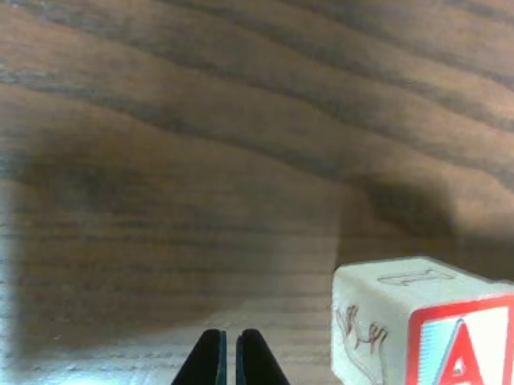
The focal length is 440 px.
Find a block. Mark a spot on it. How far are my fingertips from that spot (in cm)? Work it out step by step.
Where the fingertips would meet: at (223, 352), depth ≈ 9.5 cm
Block: at (422, 323), depth ≈ 8.9 cm
Ahead = object depth − fingertip depth = 8.9 − 9.5 = -0.6 cm
Right of the fingertips ≈ 4.0 cm
Down from the fingertips ≈ -0.8 cm
Total distance = √(ahead² + right² + down²) = √((-0.6)² + 4.0² + (-0.8)²) = 4.1 cm
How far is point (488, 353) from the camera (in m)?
0.094
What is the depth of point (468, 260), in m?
0.129
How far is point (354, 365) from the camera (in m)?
0.107
